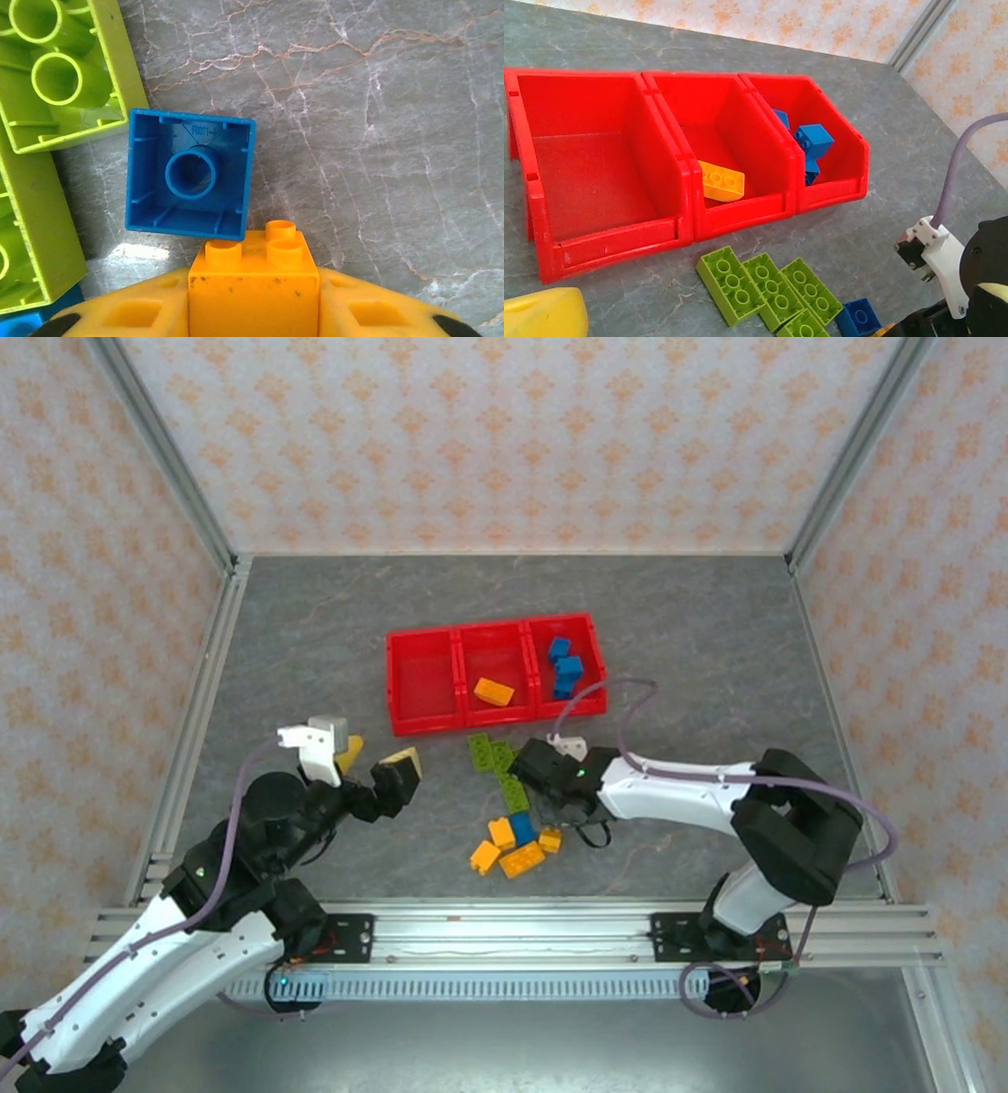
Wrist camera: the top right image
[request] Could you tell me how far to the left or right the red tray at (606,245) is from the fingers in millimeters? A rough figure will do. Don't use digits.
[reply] one hundred twenty-nine millimetres left
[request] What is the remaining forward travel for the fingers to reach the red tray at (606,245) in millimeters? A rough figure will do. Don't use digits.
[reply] one hundred seventy millimetres
